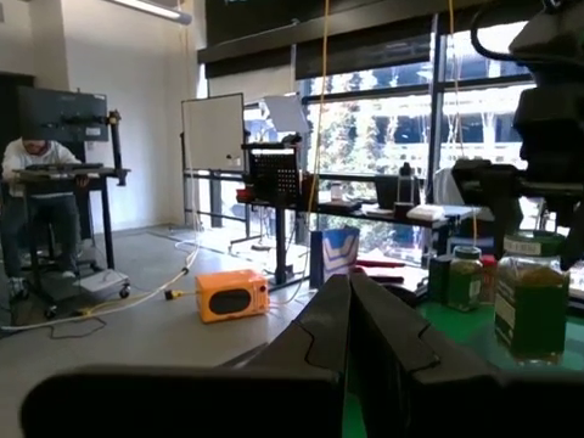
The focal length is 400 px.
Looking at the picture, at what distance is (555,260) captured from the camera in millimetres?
290

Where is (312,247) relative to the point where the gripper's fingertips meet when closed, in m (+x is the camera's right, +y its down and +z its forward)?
(0.152, 0.212, 3.088)

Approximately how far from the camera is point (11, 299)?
117.42 inches

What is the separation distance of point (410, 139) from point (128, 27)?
3.32 metres

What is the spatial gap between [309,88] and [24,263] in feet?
9.25

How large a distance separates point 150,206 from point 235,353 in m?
3.13

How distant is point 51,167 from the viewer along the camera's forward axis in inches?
109.12

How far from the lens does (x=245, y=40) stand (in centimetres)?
412.6

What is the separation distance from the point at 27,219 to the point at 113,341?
3.841 ft

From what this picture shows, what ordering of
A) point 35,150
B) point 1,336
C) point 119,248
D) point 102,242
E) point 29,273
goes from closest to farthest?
point 1,336, point 35,150, point 29,273, point 102,242, point 119,248

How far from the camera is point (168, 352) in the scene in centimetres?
226.1

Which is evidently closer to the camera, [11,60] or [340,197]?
[340,197]

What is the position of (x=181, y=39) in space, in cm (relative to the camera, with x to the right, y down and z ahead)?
(-127.5, -209.1, 465.6)

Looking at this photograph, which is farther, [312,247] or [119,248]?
[119,248]

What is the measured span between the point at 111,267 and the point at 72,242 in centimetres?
42.4

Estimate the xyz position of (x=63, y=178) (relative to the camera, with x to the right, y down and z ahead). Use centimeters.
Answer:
(-156.3, -28.0, 277.6)

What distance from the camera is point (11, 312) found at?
274.7 cm

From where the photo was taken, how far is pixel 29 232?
9.510ft

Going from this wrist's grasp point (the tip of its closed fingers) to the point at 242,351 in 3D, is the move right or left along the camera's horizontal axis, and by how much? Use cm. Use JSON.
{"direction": "left", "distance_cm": 29.3}

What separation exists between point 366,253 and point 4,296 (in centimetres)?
269.8

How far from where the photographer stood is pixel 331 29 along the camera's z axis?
136.34 inches

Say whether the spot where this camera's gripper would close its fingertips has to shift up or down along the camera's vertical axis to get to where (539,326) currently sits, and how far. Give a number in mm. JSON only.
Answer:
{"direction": "down", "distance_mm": 65}

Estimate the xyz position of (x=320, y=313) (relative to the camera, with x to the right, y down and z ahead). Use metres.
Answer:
(0.006, 0.019, 0.078)

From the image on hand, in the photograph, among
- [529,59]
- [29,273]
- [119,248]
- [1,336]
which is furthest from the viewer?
[119,248]

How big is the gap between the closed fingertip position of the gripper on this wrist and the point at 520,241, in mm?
255

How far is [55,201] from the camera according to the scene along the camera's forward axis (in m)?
3.00

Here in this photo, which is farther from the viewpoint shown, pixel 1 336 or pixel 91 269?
pixel 91 269
